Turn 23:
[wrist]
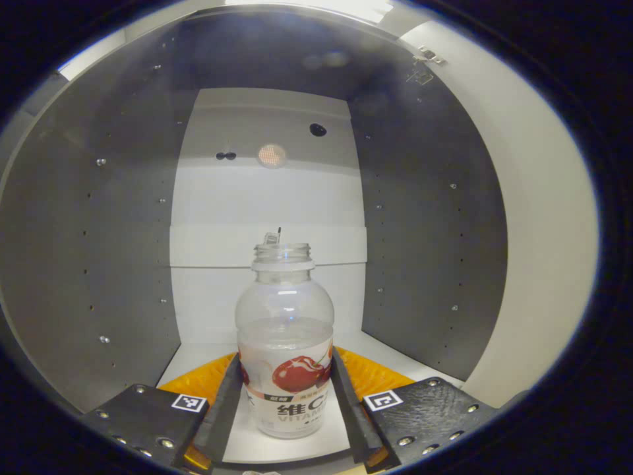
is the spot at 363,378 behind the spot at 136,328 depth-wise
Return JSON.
{"answer": false}

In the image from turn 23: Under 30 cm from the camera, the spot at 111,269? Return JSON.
{"answer": true}

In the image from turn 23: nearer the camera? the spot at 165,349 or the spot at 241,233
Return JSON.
{"answer": "spot at 165,349"}

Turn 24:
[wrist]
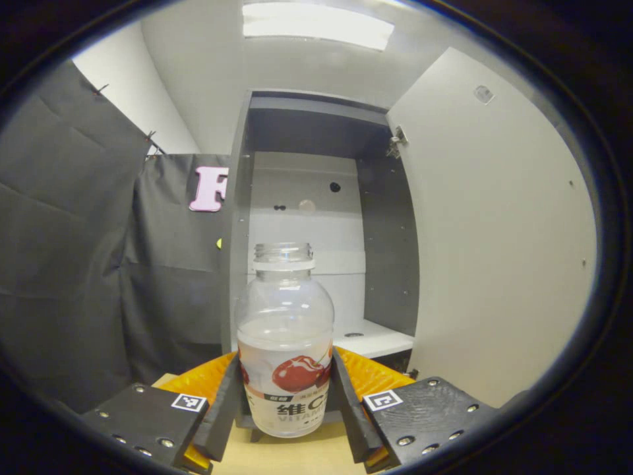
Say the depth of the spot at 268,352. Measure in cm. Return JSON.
{"answer_cm": 9.1}

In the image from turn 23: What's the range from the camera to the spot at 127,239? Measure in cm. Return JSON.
{"answer_cm": 14.9}

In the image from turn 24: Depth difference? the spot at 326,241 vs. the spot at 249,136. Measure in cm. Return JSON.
{"answer_cm": 20.9}

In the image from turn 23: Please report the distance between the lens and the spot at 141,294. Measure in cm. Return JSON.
{"answer_cm": 16.8}

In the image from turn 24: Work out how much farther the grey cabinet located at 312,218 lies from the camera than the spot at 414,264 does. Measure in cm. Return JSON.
{"answer_cm": 23.0}

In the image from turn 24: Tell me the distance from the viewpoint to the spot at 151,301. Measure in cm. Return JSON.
{"answer_cm": 71.4}

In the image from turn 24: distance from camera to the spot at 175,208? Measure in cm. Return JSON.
{"answer_cm": 93.7}

